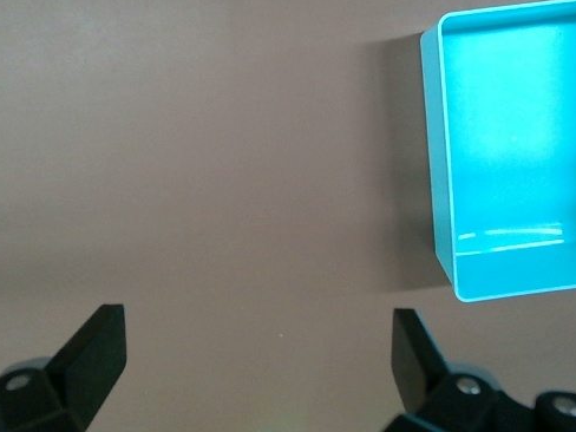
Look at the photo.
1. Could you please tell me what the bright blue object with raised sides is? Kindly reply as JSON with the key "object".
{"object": "plastic bin"}
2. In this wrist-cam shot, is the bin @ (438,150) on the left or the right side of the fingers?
right
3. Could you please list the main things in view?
Blue bin, two black gripper fingers, plain surface
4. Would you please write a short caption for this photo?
Robot gripper near an empty container
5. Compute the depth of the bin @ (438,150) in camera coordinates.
55.4 cm
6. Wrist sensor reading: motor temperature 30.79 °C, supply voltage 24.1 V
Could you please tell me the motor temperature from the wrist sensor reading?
30.79 °C
